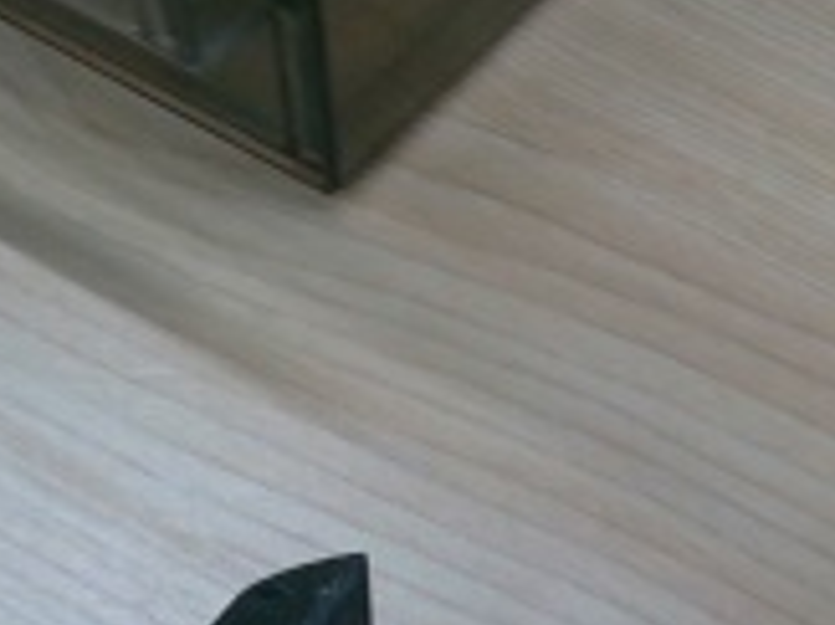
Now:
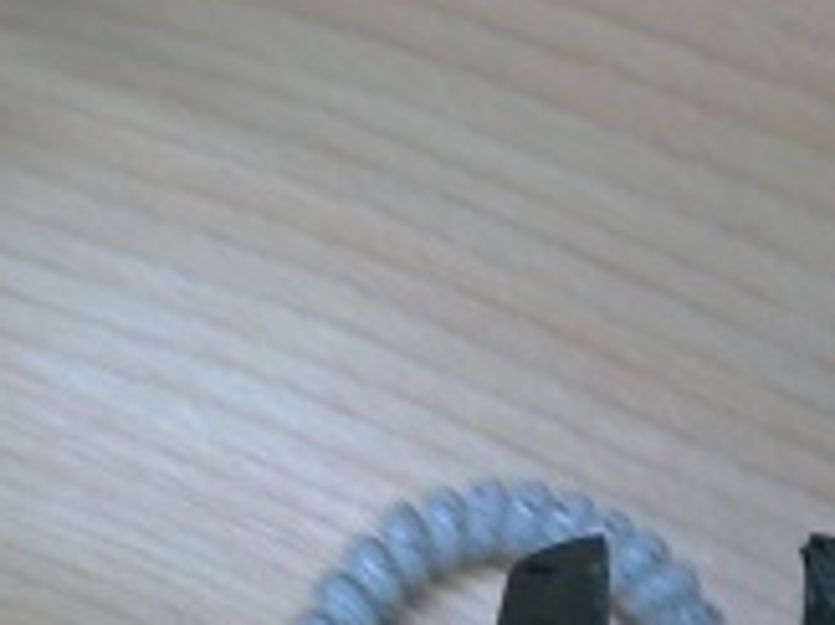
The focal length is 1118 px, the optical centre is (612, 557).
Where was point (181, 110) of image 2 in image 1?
[481, 395]
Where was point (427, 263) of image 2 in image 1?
[700, 556]
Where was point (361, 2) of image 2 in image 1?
[640, 317]
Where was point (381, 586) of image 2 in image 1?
out of view
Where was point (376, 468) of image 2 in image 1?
out of view
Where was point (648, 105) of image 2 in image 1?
out of view
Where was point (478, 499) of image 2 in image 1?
out of view
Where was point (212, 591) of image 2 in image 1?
out of view
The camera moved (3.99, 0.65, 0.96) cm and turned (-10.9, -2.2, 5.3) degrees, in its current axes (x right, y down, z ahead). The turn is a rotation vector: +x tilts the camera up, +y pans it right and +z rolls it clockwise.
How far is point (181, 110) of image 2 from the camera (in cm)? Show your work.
Match in image 1: (481, 395)
Lens distortion: small
With the camera's turn undone = (481, 395) rotated by (10.9, 2.2, -5.3) degrees = (494, 182)
Shift in x = 494 - 181 = 313 px
Pixels from centre = 494 - 612 = -118 px
Depth = (focal length * move right - pixels from centre * move ahead) / shift = (1118 * 3.99 - (-118) * 0.96) / 313 = (4460.82 - (-113.28)) / 313 = 4574.1 / 313 = 14.6 cm
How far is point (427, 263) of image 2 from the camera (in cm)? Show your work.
Match in image 1: (700, 556)
Lens distortion: small
With the camera's turn undone = (700, 556) rotated by (10.9, 2.2, -5.3) degrees = (735, 330)
Shift in x = 735 - 427 = 308 px
Pixels from centre = 735 - 612 = 123 px
Depth = (focal length * move right - pixels from centre * move ahead) / shift = (1118 * 3.99 - 123 * 0.96) / 308 = (4460.82 - 118.08) / 308 = 4342.74 / 308 = 14.1 cm
